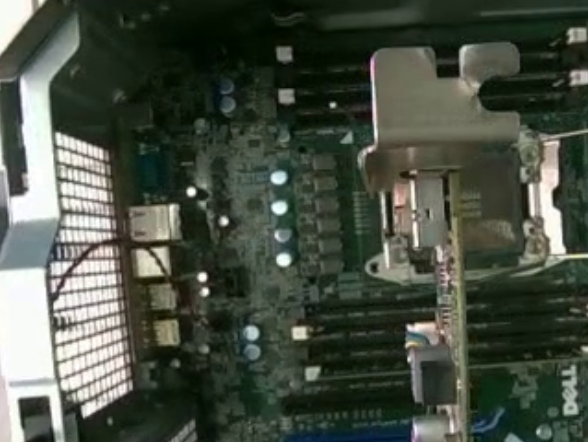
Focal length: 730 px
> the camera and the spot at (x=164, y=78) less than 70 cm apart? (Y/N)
Y
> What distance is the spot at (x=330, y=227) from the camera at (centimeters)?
36.6 cm
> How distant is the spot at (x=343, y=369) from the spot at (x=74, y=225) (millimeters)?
148 mm
